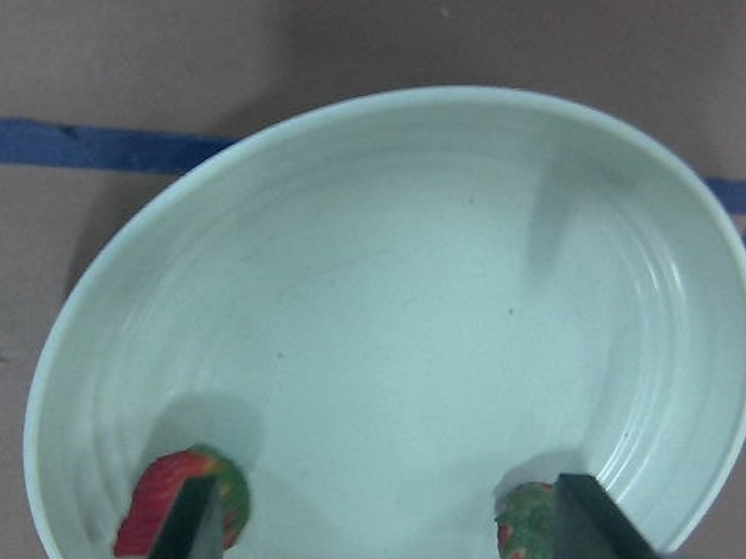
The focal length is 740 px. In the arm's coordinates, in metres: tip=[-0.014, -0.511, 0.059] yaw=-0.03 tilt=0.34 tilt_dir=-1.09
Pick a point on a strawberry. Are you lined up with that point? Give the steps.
Strawberry: pixel (523, 520)
Spot straight below the gripper: (348, 382)
Offset right in the image ≈ 0.050 m
Offset up in the image ≈ -0.048 m
Image right, in the arm's axes = (cos(yaw), sin(yaw)) = (cos(-0.03), sin(-0.03)) = (1.000, -0.030)
Image up, in the arm's axes = (-sin(yaw), cos(yaw)) = (0.030, 1.000)
Move = offset right × image right + offset up × image up = 0.050 × (1.000, -0.030) + (-0.048) × (0.030, 1.000) = (0.049, -0.050) m
Target = tip + move = (-0.014, -0.511) + (0.049, -0.050) = (0.035, -0.561) m
Length of the move = √(0.049² + (-0.050)²) = 0.070 m
Lined up (within 0.02 m)? 0.070 ≥ 0.02, so no
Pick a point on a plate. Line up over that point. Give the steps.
Plate: pixel (419, 303)
Spot straight below the gripper: (348, 382)
Offset right in the image ≈ 0.019 m
Offset up in the image ≈ 0.023 m
Image right, in the arm's axes = (cos(yaw), sin(yaw)) = (cos(-0.03), sin(-0.03)) = (1.000, -0.030)
Image up, in the arm's axes = (-sin(yaw), cos(yaw)) = (0.030, 1.000)
Move = offset right × image right + offset up × image up = 0.019 × (1.000, -0.030) + 0.023 × (0.030, 1.000) = (0.020, 0.022) m
Target = tip + move = (-0.014, -0.511) + (0.020, 0.022) = (0.006, -0.489) m
Length of the move = √(0.020² + 0.022²) = 0.030 m
Lined up already (within 0.02 m)? 0.030 ≥ 0.02, so no
